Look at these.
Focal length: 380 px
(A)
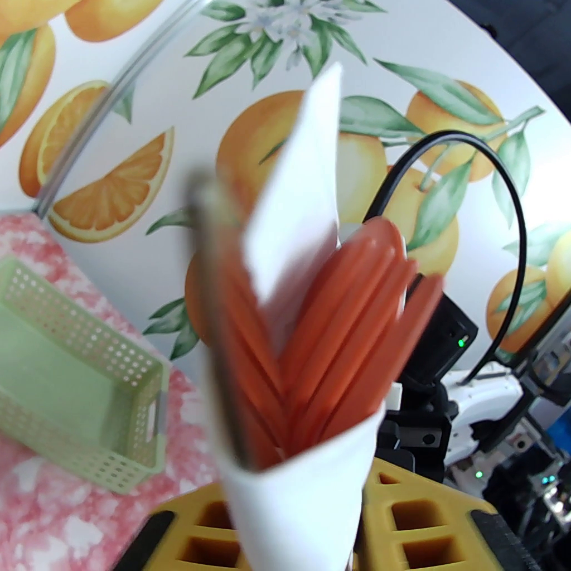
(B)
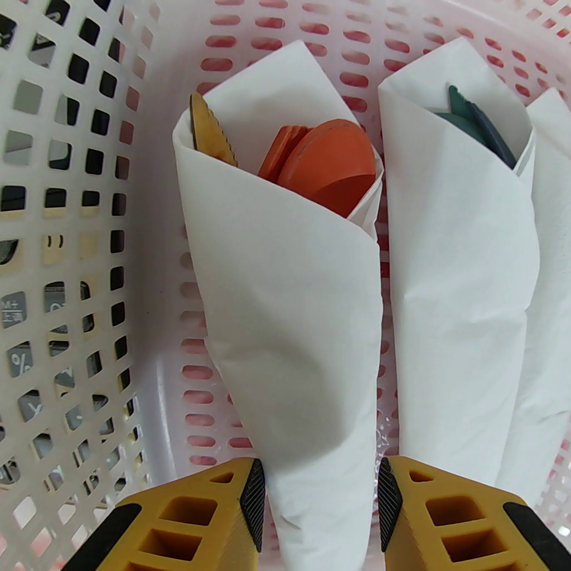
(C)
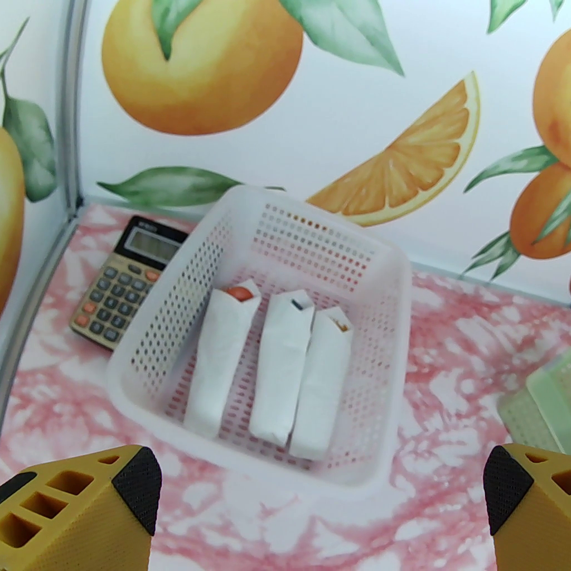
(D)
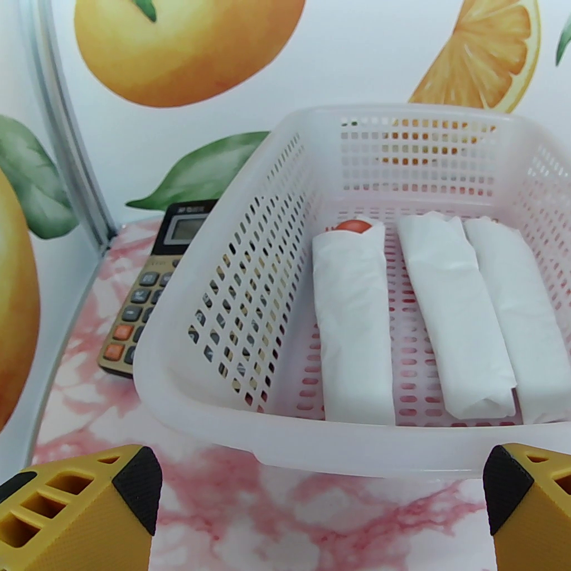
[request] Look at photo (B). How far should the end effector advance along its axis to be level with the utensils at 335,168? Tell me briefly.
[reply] 0.028 m forward.
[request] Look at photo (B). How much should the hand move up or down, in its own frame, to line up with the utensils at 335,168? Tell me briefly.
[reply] A correction of 0.068 m up.
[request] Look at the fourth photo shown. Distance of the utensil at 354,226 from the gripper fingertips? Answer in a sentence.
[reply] Distance is 0.235 m.
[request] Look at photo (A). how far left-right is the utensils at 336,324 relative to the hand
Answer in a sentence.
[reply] It's 0.009 m to the right.
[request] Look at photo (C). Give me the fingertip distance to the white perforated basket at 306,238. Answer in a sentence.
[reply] Distance is 0.445 m.
